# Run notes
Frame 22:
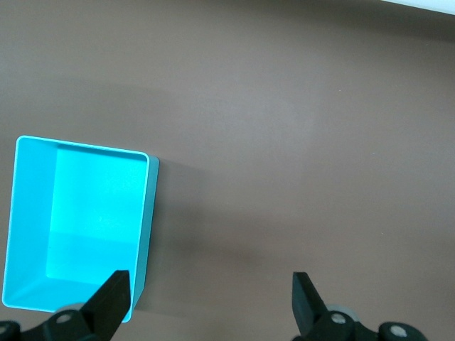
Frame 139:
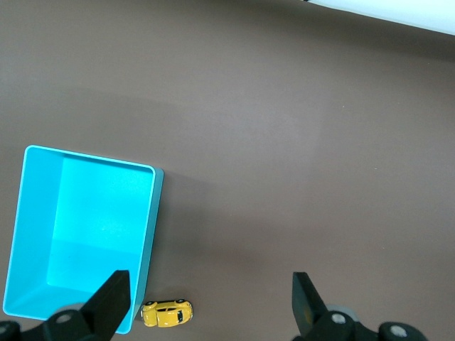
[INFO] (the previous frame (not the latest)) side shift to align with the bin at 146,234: Left 162 millimeters.
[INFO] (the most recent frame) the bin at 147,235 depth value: 539 millimeters.
